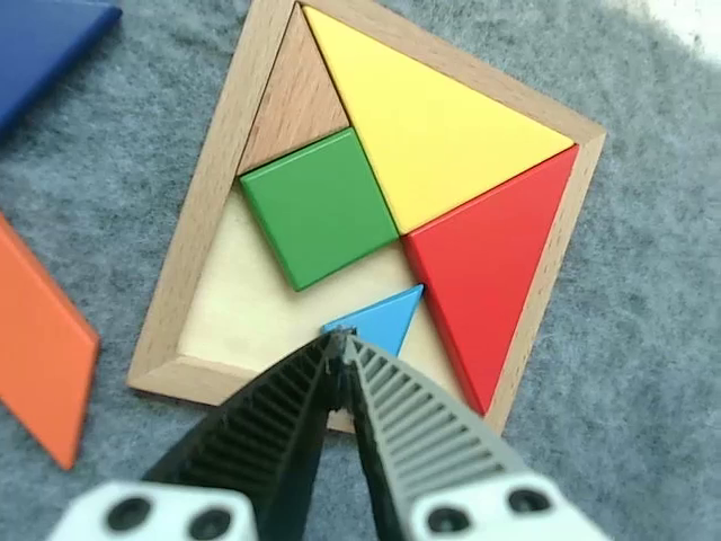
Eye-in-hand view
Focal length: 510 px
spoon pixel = Not in view.
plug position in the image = No plug in view.
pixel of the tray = [216, 186]
